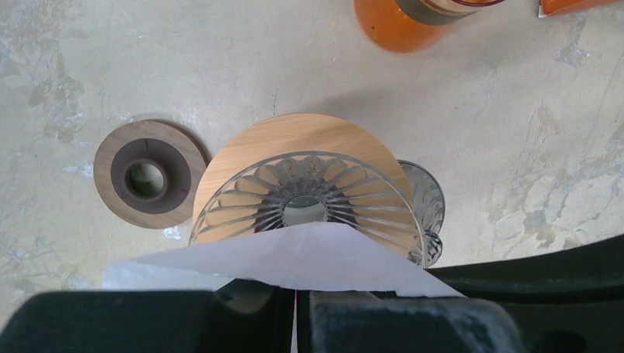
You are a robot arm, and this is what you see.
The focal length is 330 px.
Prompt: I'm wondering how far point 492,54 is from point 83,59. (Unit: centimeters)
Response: Just about 36.4 cm.

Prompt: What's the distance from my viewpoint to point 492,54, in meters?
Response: It's 0.302 m away.

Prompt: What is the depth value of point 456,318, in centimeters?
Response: The camera is 3.3 cm from point 456,318.

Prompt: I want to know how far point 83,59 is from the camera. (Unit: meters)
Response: Roughly 0.287 m.

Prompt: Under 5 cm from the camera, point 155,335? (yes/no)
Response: Yes.

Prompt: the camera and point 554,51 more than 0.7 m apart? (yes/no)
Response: No.

